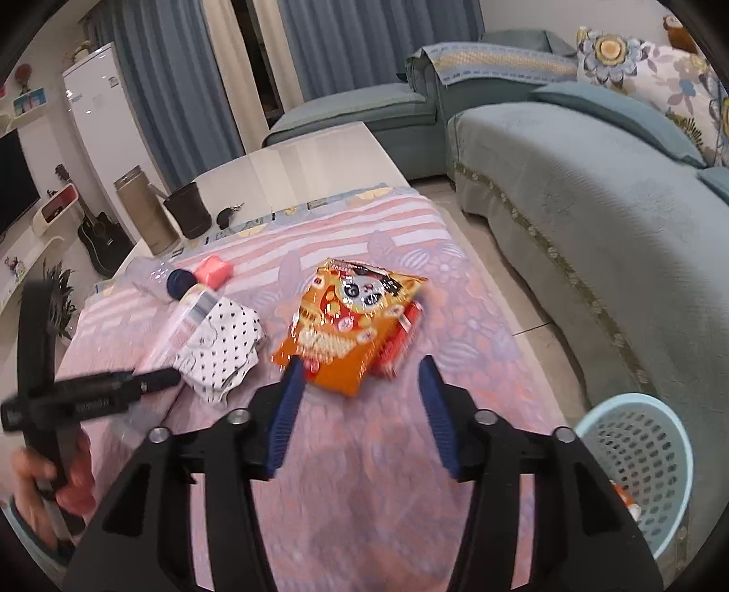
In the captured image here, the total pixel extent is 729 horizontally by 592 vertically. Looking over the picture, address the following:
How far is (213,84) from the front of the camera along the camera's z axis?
1395 mm

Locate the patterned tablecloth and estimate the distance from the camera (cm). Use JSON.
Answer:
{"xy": [410, 255], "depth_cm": 26.2}

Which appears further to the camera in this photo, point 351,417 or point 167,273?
point 167,273

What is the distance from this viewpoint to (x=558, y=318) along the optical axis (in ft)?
1.730

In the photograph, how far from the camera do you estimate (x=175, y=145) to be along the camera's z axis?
64.75 inches

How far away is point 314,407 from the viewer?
17.9 centimetres

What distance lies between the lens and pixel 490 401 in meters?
0.154

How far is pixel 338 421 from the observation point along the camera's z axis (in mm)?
170

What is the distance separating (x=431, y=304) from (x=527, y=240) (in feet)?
1.743

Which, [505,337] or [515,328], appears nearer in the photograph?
[505,337]

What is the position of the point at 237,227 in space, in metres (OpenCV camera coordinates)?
(-0.210, -0.114, 0.423)

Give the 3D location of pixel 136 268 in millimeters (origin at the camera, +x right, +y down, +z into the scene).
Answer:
(-326, -38, 303)

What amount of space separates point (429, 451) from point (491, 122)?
77.1 centimetres

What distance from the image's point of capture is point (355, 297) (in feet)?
0.688

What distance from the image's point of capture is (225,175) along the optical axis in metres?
0.750

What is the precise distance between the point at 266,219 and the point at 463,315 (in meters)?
0.338

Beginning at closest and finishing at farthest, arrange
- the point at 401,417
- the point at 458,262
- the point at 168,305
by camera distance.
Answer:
1. the point at 401,417
2. the point at 458,262
3. the point at 168,305

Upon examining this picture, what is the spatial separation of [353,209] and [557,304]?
493mm
